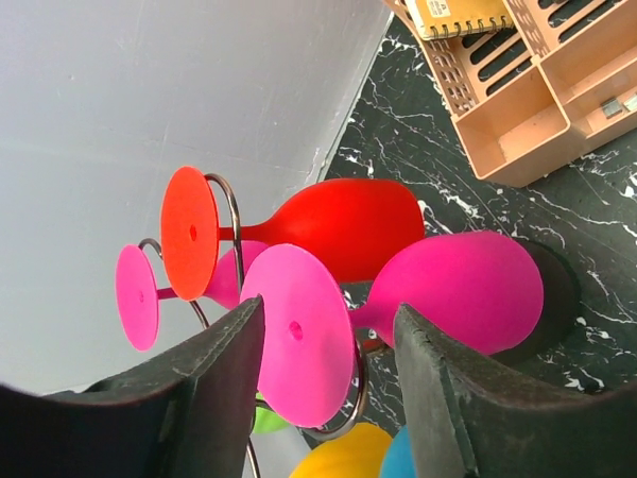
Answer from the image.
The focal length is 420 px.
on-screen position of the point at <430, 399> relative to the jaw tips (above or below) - below
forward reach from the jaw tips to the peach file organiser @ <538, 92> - 278 mm
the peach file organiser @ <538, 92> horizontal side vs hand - right
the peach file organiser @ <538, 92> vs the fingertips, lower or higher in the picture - higher
